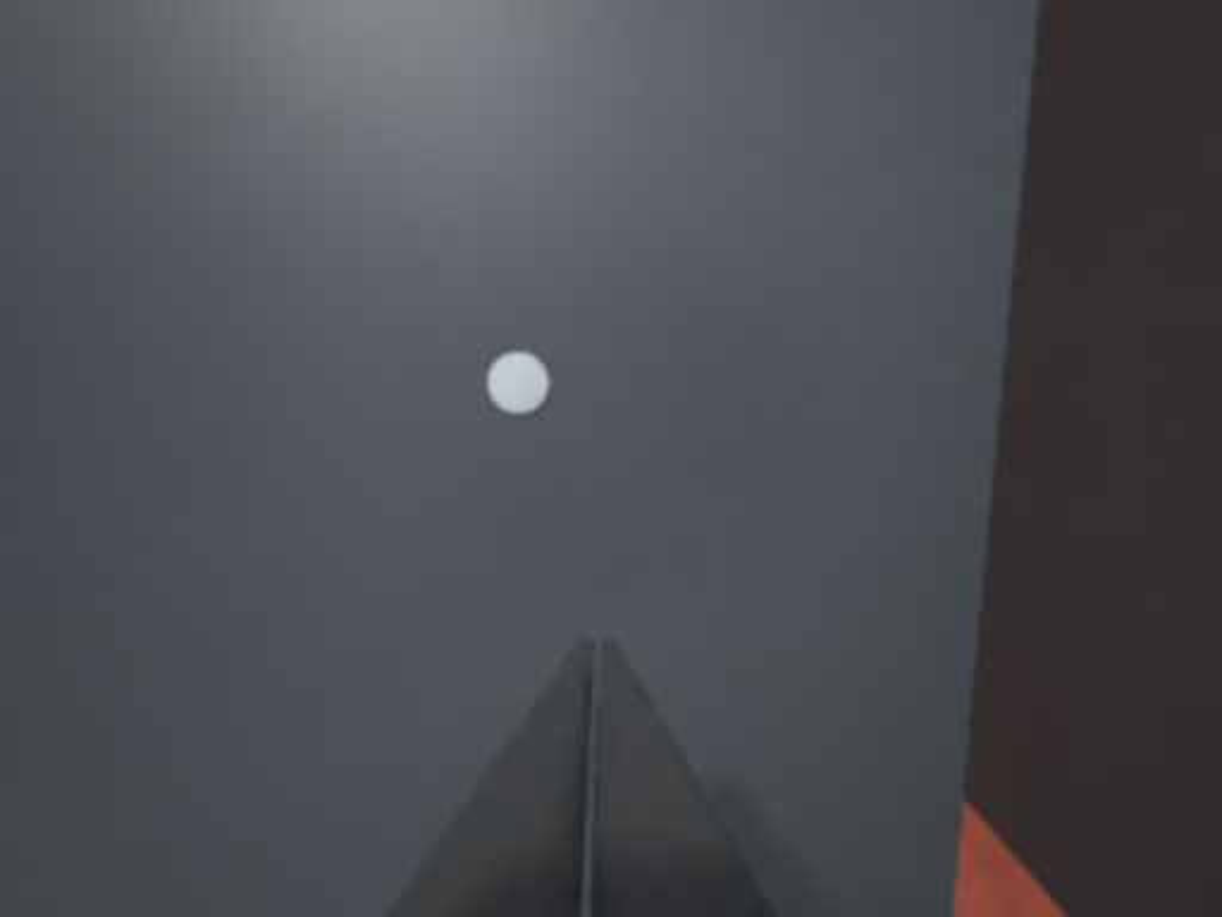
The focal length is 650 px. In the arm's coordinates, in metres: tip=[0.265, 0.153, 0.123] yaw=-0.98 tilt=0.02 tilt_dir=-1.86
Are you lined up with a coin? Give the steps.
Coin: at (519, 383)
Going straight down, the gripper lands at: (596, 536)
Gap right in the picture: about -0.028 m
Gap up in the picture: about 0.052 m
Picture right, in the arm's axes = (cos(yaw), sin(yaw)) = (cos(-0.98), sin(-0.98)) = (0.557, -0.830)
Picture up, in the arm's axes = (-sin(yaw), cos(yaw)) = (0.830, 0.557)
Move = gap right * picture right + gap up * picture up = -0.028 * (0.557, -0.830) + 0.052 * (0.830, 0.557) = (0.028, 0.052) m
Goal = tip + move = (0.265, 0.153) + (0.028, 0.052) = (0.293, 0.205) m
Length of the move = sqrt(0.028^2 + 0.052^2) = 0.059 m
Lined up (within 0.02 m)? 0.059 >= 0.02, so no
